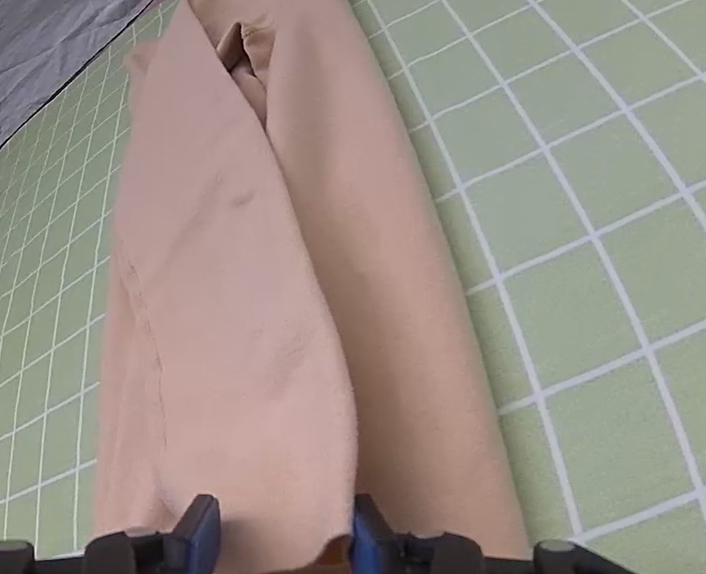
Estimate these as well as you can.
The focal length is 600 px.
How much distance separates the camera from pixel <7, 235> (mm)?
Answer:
502
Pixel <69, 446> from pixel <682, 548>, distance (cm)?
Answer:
29.5
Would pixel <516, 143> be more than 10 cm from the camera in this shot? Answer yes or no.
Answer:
Yes
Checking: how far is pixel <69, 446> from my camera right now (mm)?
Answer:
294
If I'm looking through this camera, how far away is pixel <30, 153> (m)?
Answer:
0.577
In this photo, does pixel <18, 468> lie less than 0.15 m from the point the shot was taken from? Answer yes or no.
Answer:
No
